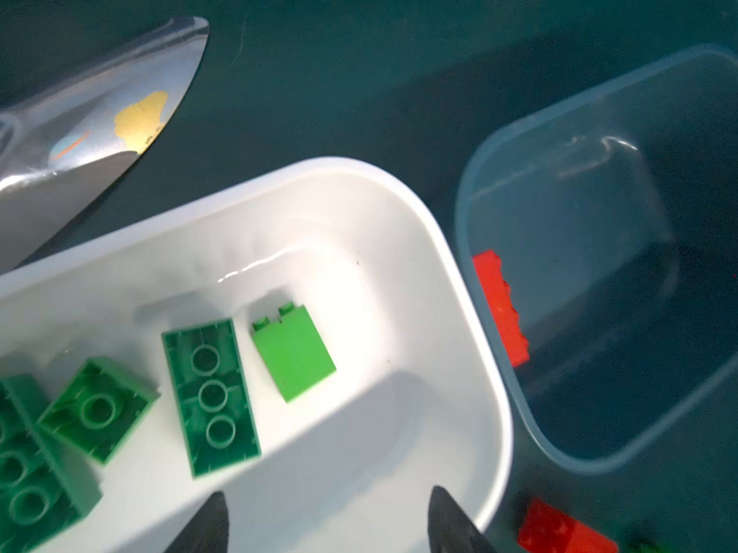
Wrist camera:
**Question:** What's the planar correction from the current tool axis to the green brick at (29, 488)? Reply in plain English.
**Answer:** The sideways and vertical offset from the gripper's axis to the green brick at (29, 488) is 11.8 cm left and 2.8 cm down.

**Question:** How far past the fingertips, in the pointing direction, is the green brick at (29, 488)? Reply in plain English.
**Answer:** In the gripper's forward direction, the gap from the tips to the green brick at (29, 488) measures 2.7 cm.

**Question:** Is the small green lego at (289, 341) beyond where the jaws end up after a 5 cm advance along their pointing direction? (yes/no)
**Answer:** yes

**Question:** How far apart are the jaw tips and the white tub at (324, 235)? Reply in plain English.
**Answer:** The white tub sits 12.4 cm from the gripper's fingertips.

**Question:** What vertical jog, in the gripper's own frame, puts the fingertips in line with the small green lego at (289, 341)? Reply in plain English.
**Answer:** In the wrist camera image, the vertical offset of the small green lego at (289, 341) from the gripper's pointing line is 0.3 cm up.

